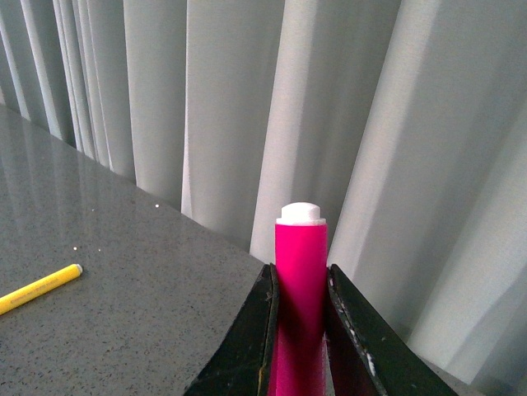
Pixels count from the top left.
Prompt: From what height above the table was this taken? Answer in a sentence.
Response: The camera is at 0.291 meters.

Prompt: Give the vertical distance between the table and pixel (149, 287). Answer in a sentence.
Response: Its height is 0.000 meters.

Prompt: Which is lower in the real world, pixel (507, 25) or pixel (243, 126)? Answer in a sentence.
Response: Pixel (243, 126) is lower.

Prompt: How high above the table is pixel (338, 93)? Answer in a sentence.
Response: Its height is 0.248 meters.

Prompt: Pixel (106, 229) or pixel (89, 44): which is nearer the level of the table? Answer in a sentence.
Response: It's pixel (106, 229).

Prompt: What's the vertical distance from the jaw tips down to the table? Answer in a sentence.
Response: I'd estimate 0.227 meters.

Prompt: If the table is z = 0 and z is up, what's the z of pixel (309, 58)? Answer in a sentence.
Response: It's 0.280 meters up.

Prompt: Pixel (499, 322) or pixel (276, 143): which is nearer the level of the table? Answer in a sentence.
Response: It's pixel (499, 322).

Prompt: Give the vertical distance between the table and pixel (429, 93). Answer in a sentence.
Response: Its height is 0.268 meters.

